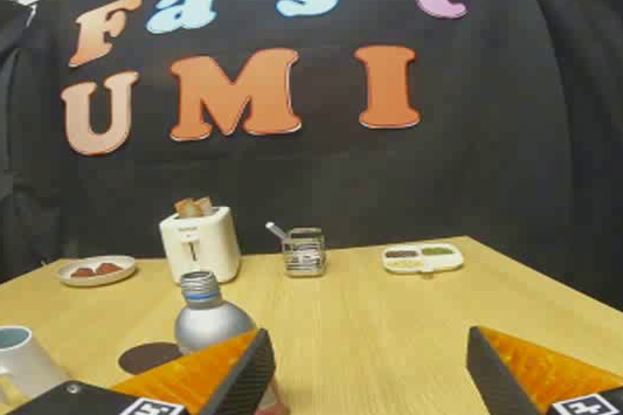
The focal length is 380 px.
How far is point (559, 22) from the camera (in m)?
0.931
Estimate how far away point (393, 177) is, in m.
0.982
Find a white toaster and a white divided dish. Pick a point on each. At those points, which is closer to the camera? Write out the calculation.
White toaster: at (200, 242), depth ~ 69.9 cm
White divided dish: at (423, 256), depth ~ 79.6 cm
Comparison: 69.9 < 79.6
Closer: white toaster
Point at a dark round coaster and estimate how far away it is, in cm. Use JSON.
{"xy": [147, 355], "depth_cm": 42.4}
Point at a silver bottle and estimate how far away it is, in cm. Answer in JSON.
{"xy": [209, 316], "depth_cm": 24.9}
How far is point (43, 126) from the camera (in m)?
0.879
